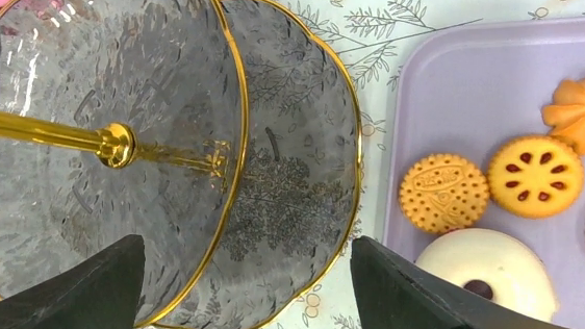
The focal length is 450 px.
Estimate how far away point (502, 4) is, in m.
0.26
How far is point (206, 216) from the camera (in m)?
0.20
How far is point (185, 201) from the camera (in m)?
0.21
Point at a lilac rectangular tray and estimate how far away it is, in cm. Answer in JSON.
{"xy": [482, 76], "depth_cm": 26.4}
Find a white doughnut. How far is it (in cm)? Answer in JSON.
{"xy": [476, 253], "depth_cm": 23.4}
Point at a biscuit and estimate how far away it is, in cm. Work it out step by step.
Position in the image: (444, 192)
Edges: (400, 204), (486, 181)
Apparent span = √((486 - 400)² + (204 - 181)²) = 89 px
True span ≈ 4.8 cm
Depth = focal length · true span / apparent span = 450 · 4.8 / 89 = 24.3 cm
